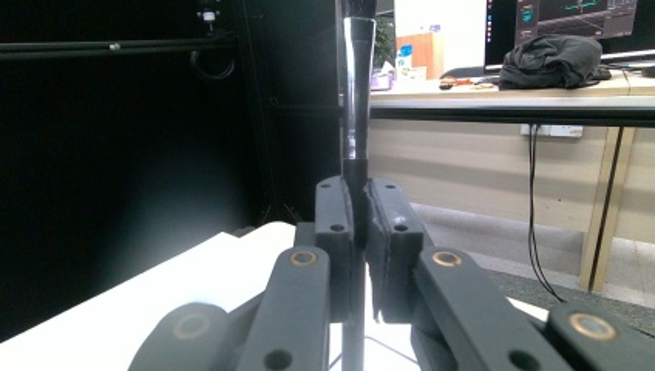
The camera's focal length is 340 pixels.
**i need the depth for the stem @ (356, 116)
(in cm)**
About 8.8 cm from the camera.

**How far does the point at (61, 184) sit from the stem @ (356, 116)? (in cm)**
Roughly 120.5 cm.

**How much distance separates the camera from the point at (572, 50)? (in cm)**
The depth is 99.9 cm.

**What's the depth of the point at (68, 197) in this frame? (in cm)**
Looks like 100.9 cm.

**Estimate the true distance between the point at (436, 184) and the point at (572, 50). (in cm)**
Estimated: 65.5 cm.

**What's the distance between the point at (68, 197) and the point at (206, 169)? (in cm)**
47.0 cm or so.

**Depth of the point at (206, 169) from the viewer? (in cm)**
136.4 cm.

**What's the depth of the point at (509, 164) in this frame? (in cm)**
122.8 cm, roughly.

